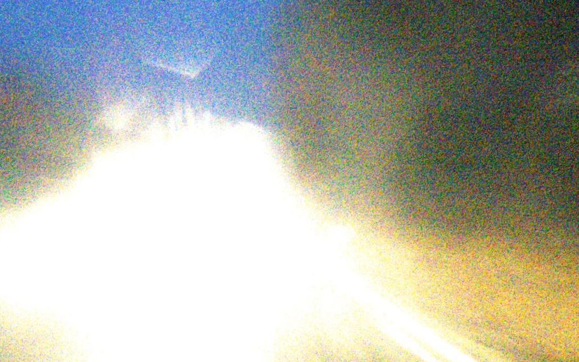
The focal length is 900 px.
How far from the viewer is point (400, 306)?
50.9 feet

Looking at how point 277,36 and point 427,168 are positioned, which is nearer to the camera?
point 277,36

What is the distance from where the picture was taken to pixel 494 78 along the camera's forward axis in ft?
82.6

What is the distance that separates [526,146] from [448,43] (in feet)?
24.5

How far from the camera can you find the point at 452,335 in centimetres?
1137

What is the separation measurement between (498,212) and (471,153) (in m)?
6.20

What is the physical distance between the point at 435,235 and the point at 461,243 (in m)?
5.25

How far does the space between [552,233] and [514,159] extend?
15.7ft

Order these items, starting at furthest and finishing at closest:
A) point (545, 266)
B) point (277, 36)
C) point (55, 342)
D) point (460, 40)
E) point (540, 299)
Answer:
point (277, 36) > point (460, 40) > point (545, 266) > point (540, 299) > point (55, 342)

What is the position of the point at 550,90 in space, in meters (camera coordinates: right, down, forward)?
(6.26, -2.05, 21.77)

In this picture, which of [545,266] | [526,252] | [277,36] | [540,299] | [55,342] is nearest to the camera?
[55,342]

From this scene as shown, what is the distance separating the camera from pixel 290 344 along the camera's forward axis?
12.0 metres

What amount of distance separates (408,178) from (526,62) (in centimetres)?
1832

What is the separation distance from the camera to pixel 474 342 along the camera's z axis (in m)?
11.0

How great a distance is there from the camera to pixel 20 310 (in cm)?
1552

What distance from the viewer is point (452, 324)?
1347 cm

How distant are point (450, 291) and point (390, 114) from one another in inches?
1060

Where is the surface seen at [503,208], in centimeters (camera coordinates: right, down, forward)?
(558, 70, 2364)

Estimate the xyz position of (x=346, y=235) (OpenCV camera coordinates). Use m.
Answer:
(2.16, 1.98, 34.32)

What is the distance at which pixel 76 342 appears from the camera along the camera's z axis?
37.9ft

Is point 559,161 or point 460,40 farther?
point 460,40

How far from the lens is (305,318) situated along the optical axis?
14.4m

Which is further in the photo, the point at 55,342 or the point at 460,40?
the point at 460,40
